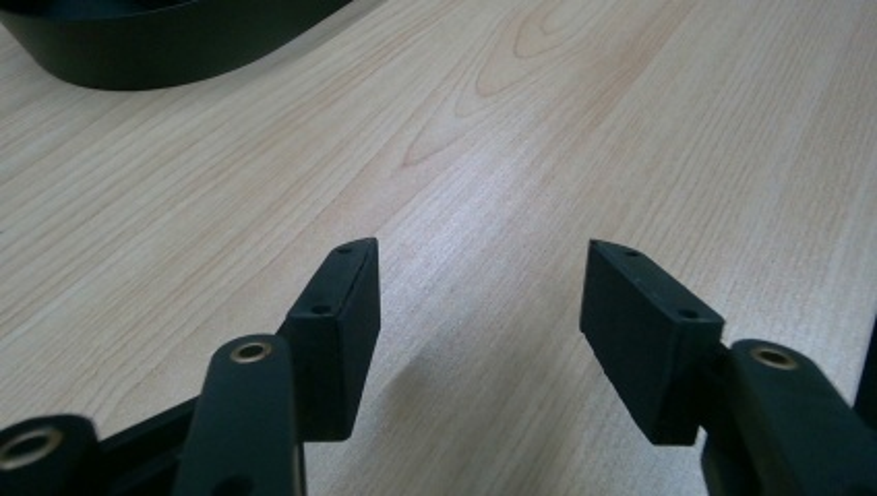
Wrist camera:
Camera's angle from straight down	33 deg
